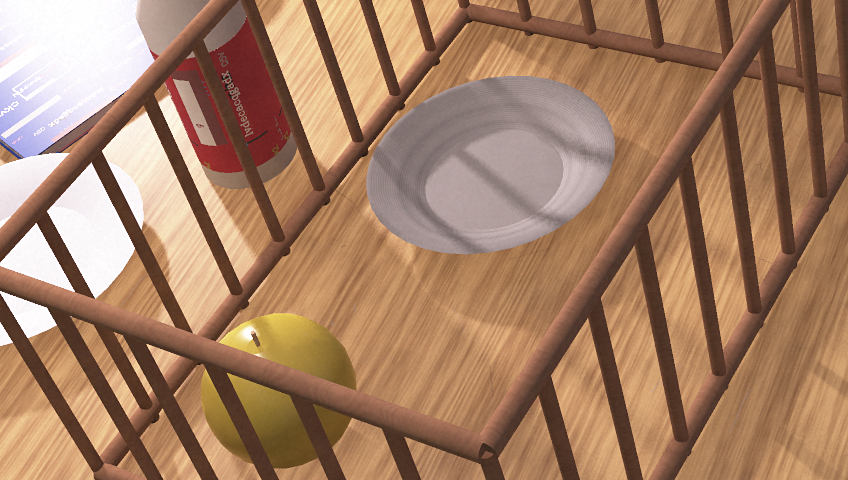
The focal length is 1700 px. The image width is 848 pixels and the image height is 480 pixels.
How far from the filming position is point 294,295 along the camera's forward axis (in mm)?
1021

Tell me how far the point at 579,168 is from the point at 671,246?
8.3cm

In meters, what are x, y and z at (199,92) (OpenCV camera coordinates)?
(-0.138, -0.090, 1.040)

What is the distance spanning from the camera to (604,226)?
100.2cm

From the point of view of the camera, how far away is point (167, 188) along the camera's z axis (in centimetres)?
111.6

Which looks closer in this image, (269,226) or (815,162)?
(815,162)

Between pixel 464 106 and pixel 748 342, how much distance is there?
271 millimetres

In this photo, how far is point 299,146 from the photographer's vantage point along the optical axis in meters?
1.034

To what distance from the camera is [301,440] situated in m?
0.887

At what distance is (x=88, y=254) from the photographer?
1.083 m

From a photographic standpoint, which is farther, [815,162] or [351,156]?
[351,156]

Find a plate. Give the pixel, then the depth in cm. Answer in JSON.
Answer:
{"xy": [490, 164], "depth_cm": 105.5}

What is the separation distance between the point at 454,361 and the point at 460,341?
1.5 centimetres

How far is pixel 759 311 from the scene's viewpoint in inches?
35.95

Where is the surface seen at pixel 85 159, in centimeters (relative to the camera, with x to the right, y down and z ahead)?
(-17.4, -4.1, 87.1)

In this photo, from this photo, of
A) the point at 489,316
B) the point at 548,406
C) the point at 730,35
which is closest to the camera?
the point at 548,406

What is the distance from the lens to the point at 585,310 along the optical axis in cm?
72.1

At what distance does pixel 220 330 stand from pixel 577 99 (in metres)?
0.264
